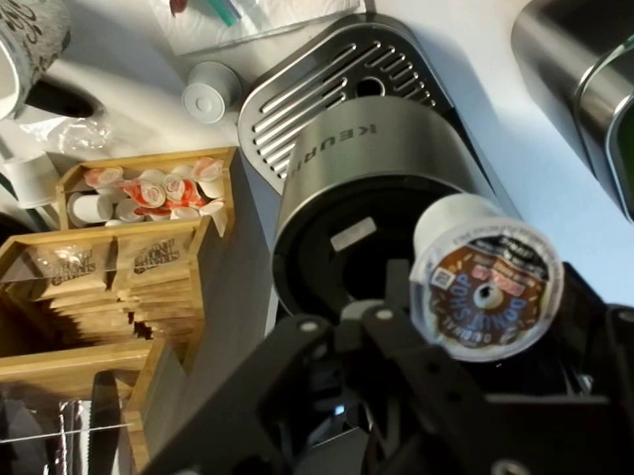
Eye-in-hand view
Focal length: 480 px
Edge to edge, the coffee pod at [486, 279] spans 47 millimeters.
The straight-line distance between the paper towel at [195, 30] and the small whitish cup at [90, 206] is 202 millimeters.
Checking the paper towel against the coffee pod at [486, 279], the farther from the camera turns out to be the paper towel.
